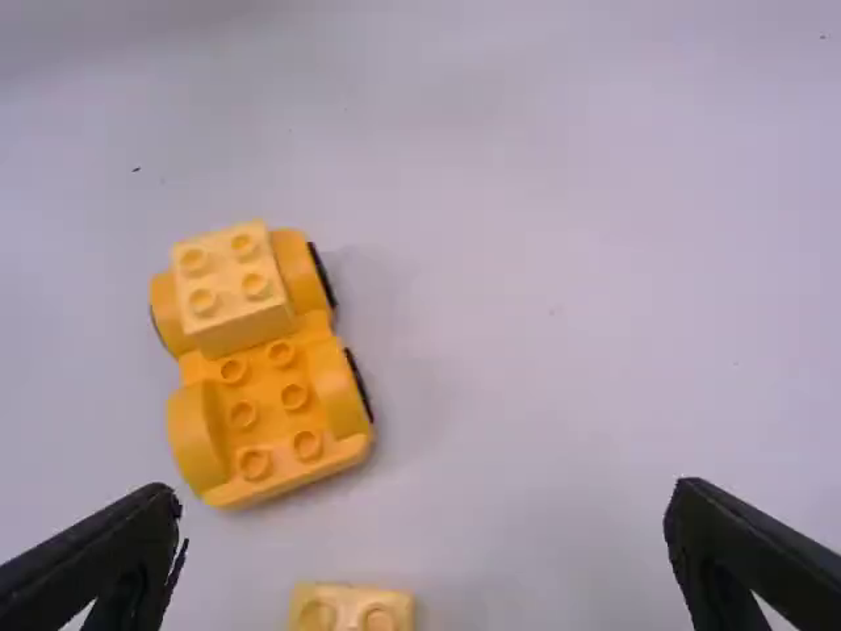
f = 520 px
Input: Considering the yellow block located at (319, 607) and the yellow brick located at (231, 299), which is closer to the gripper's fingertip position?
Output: the yellow block
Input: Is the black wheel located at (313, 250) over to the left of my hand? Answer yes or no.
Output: yes
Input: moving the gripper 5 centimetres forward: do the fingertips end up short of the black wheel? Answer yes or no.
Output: yes
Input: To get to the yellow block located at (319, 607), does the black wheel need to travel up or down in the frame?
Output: down
